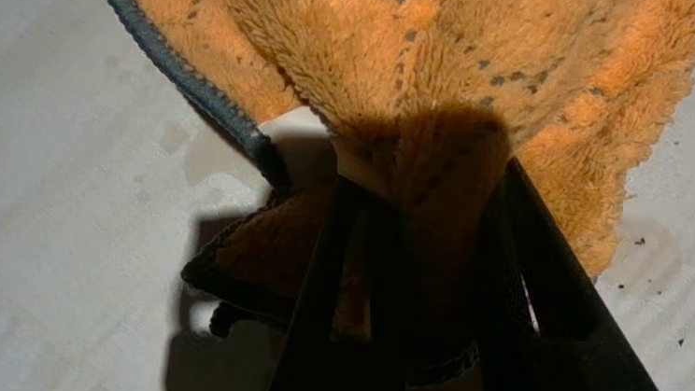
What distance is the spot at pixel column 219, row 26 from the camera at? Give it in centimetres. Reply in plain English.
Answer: Depth: 13.8 cm.
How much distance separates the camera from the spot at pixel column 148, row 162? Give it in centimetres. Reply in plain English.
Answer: Approximately 19.2 cm.
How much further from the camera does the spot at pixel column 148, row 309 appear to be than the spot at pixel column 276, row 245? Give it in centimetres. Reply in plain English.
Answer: Roughly 6.2 cm farther from the camera.
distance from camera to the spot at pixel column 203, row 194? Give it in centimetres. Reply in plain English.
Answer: I'd say 19.0 cm.
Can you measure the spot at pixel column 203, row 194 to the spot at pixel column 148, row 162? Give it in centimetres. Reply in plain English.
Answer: I'd say 2.0 cm.
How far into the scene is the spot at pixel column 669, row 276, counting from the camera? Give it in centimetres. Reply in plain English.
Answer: The camera is 18.5 cm from the spot at pixel column 669, row 276.
